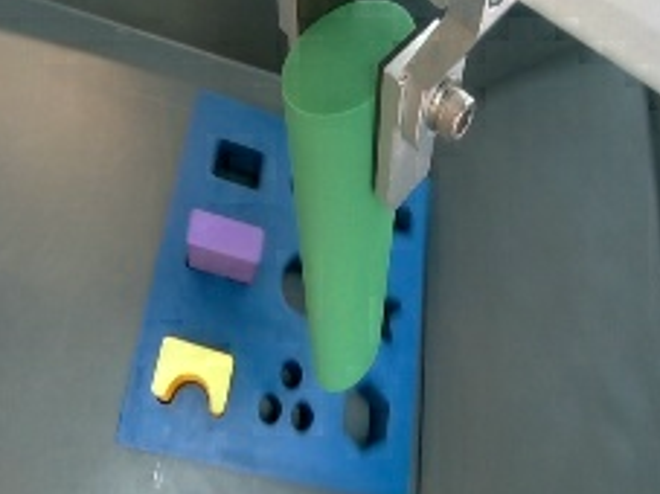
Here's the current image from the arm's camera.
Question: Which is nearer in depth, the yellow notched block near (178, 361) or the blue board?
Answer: yellow notched block

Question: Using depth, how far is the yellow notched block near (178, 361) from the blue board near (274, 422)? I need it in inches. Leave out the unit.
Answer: 4.3

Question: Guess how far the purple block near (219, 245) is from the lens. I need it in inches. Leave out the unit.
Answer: 12.9

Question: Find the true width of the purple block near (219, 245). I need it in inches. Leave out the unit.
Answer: 2.1

